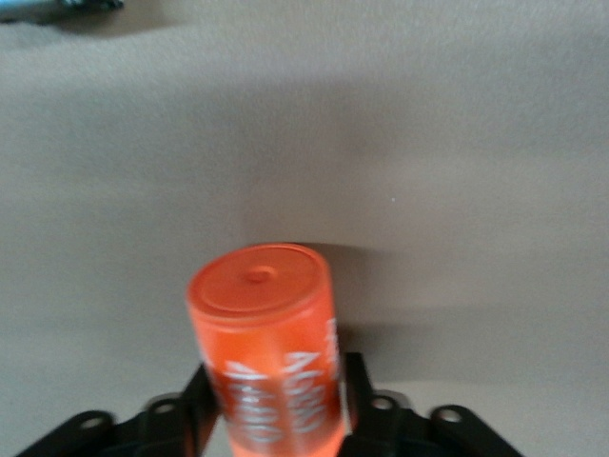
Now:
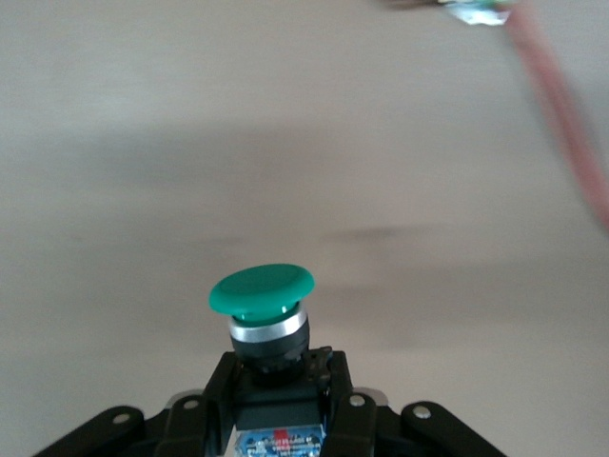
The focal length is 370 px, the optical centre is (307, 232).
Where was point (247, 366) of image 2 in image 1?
moved
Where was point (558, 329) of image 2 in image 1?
out of view
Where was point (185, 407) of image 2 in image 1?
on the gripper
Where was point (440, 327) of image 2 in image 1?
[533, 14]
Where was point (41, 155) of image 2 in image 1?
out of view
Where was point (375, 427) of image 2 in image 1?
on the gripper
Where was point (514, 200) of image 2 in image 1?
out of view
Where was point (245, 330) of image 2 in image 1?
moved
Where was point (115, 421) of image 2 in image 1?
on the gripper
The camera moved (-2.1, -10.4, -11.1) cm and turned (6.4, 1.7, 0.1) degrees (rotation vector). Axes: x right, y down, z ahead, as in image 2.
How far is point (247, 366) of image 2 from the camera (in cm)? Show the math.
In image 1: it moved, so can't triangulate
Estimated depth ≈ 12.9 cm
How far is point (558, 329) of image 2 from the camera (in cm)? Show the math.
In image 1: out of view, so can't triangulate
Estimated depth ≈ 21.0 cm
